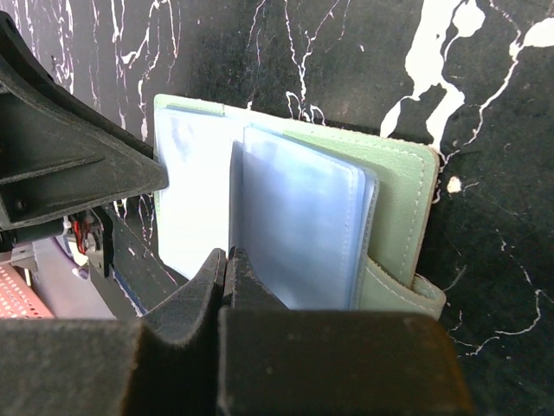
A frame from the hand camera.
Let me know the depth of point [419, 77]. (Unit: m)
0.111 m
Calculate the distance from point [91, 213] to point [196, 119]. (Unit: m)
0.220 m
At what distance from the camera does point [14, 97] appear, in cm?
16.1 cm
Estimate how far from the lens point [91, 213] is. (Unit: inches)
13.5 in
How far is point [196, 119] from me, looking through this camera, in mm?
179 mm
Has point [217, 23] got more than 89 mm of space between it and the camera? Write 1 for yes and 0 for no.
1
